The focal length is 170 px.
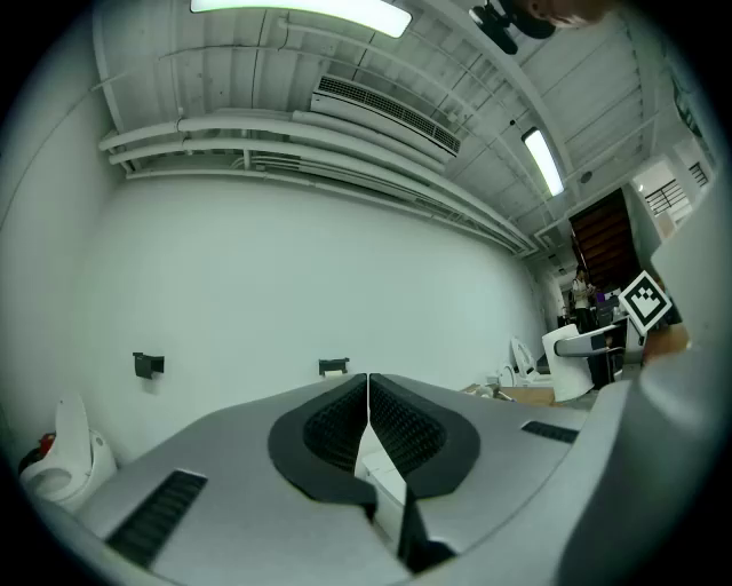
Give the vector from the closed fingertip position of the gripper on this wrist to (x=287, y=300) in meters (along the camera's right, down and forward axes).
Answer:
(-0.530, 0.016, 0.968)

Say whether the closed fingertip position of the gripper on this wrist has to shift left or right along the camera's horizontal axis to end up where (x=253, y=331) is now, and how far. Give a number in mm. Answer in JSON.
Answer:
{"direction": "left", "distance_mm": 709}

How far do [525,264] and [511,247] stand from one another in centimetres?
124.7

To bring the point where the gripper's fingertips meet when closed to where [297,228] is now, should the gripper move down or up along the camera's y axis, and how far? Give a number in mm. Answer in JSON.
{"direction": "up", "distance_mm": 534}

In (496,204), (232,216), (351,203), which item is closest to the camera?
(232,216)

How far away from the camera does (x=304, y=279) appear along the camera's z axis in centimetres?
116.3

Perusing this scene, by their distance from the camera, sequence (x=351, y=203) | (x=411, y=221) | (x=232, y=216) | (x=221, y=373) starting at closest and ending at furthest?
(x=221, y=373) < (x=232, y=216) < (x=351, y=203) < (x=411, y=221)

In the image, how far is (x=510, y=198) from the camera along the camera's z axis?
2.008 meters

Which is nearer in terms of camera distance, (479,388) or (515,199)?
(479,388)

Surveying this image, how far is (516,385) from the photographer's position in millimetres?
1475

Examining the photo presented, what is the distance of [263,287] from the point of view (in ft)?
3.403

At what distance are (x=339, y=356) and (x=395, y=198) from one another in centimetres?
167.5

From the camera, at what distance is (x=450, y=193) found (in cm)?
172.4

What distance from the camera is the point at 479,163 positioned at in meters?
1.534

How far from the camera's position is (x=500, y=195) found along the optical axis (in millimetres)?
1975

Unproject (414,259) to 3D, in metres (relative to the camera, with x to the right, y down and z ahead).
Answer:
(0.470, -0.304, 1.649)

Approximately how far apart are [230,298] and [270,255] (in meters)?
0.392

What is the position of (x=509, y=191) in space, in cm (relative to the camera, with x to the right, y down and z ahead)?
(207.9, -143.6, 188.2)

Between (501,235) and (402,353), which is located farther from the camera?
(501,235)

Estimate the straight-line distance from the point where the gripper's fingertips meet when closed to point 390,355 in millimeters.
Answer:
1241

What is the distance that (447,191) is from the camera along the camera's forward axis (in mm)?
1706

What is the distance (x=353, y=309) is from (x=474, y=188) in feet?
7.451

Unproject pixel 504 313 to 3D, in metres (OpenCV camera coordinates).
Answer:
(2.067, 0.346, 2.169)

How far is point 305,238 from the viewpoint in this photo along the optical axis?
1251 mm

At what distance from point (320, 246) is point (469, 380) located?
1.931 metres

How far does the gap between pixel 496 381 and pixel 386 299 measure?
4.666 feet

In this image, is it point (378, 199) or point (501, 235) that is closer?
point (378, 199)
